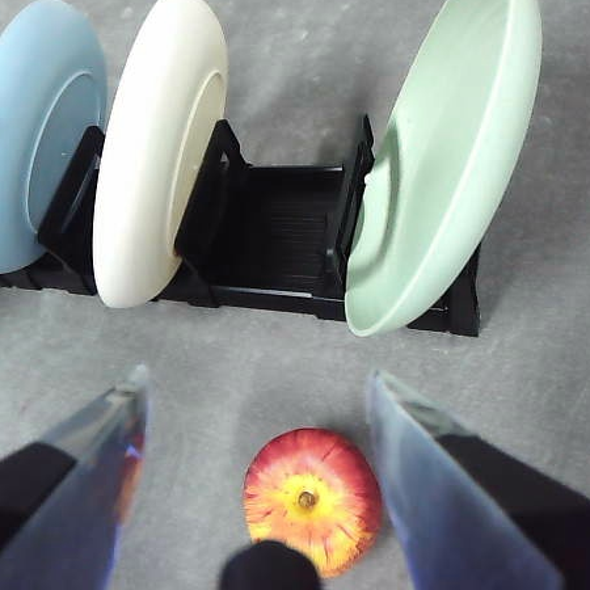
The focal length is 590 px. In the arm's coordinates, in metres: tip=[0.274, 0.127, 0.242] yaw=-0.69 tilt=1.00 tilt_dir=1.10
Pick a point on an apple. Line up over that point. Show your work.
Apple: pixel (312, 497)
Spot straight below the gripper: (396, 555)
Offset right in the image ≈ -0.032 m
Offset up in the image ≈ 0.019 m
Image right, in the arm's axes = (cos(yaw), sin(yaw)) = (cos(-0.69), sin(-0.69)) = (0.771, -0.637)
Image up, in the arm's axes = (-sin(yaw), cos(yaw)) = (0.637, 0.771)
Move = offset right × image right + offset up × image up = -0.032 × (0.771, -0.637) + 0.019 × (0.637, 0.771) = (-0.013, 0.035) m
New position = tip + move = (0.274, 0.127) + (-0.013, 0.035) = (0.261, 0.162) m
Distance to move = √((-0.013)² + 0.035²) = 0.037 m
Lined up already (within 0.02 m)? 0.037 ≥ 0.02, so no
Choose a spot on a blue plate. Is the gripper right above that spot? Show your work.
Blue plate: pixel (38, 92)
Spot straight below the gripper: (396, 555)
Offset right in the image ≈ -0.167 m
Offset up in the image ≈ 0.241 m
Image right, in the arm's axes = (cos(yaw), sin(yaw)) = (cos(-0.69), sin(-0.69)) = (0.771, -0.637)
Image up, in the arm's axes = (-sin(yaw), cos(yaw)) = (0.637, 0.771)
Move = offset right × image right + offset up × image up = -0.167 × (0.771, -0.637) + 0.241 × (0.637, 0.771) = (0.025, 0.292) m
New position = tip + move = (0.274, 0.127) + (0.025, 0.292) = (0.299, 0.419) m
Distance to move = √(0.025² + 0.292²) = 0.293 m
Lined up (within 0.02 m)? 0.293 ≥ 0.02, so no
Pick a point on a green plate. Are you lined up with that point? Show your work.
Green plate: pixel (438, 177)
Spot straight below the gripper: (396, 555)
Offset right in the image ≈ 0.057 m
Offset up in the image ≈ 0.184 m
Image right, in the arm's axes = (cos(yaw), sin(yaw)) = (cos(-0.69), sin(-0.69)) = (0.771, -0.637)
Image up, in the arm's axes = (-sin(yaw), cos(yaw)) = (0.637, 0.771)
Move = offset right × image right + offset up × image up = 0.057 × (0.771, -0.637) + 0.184 × (0.637, 0.771) = (0.161, 0.106) m
New position = tip + move = (0.274, 0.127) + (0.161, 0.106) = (0.435, 0.233) m
Distance to move = √(0.161² + 0.106²) = 0.193 m
Lined up (within 0.02 m)? 0.193 ≥ 0.02, so no
